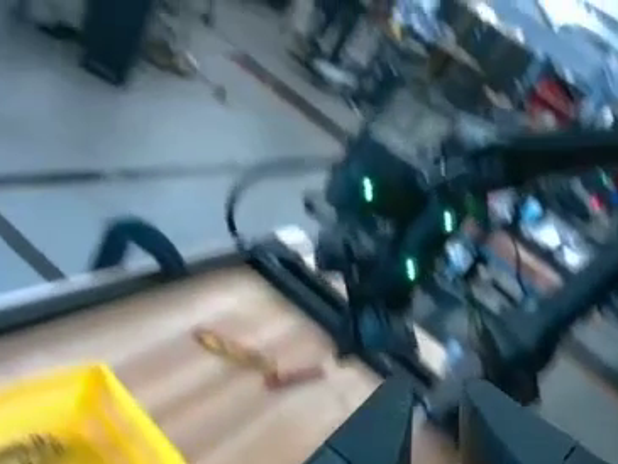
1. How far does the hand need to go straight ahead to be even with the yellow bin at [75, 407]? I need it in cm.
That'd be 27 cm.
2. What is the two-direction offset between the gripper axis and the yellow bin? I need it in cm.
Move the gripper 25 cm to the left and 16 cm down.
